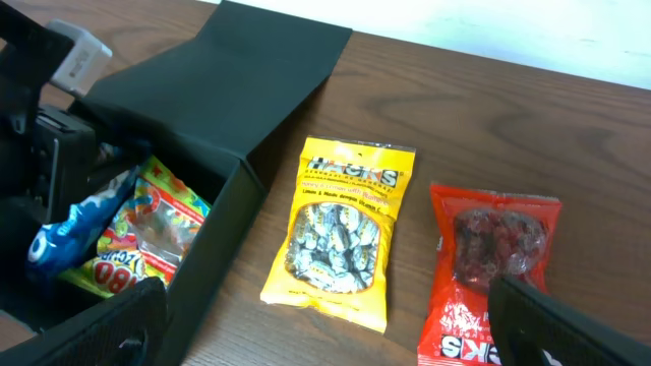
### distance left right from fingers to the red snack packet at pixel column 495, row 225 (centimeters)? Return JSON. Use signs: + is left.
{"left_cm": -14.6}

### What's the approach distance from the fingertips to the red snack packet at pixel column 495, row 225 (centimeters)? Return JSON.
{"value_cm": 16.7}

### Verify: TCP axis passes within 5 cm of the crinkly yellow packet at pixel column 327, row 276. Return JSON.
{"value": false}

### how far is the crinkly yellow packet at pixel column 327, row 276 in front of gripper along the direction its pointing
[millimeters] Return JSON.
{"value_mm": 154}

